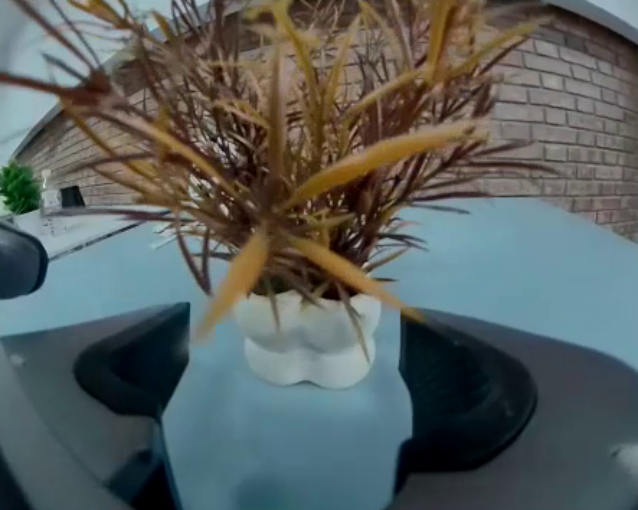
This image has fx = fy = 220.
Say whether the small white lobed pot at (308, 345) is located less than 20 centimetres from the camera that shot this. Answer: yep
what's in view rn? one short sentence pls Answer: A potted plant with yellow and brown leaves on a light blue surface between two dark gripper jaws, with a brick wall, a clear bottle and some green foliage behind.
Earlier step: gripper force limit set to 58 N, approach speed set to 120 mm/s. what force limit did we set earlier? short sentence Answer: The gripper force limit was set to 58 N.
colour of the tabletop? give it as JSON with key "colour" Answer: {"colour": "light blue"}
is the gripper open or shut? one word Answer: Open
